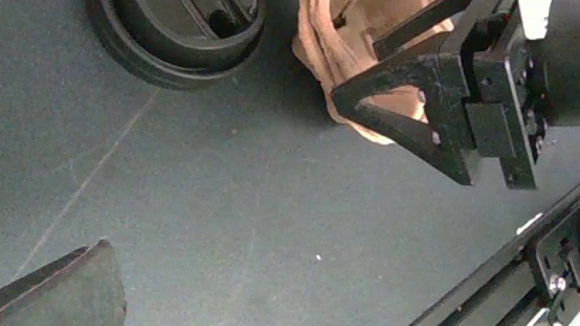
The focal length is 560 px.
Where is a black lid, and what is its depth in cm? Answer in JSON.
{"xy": [179, 0], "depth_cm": 25.7}
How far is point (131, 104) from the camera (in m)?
0.26
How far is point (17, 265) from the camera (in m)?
0.21
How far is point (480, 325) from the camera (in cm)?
38.0
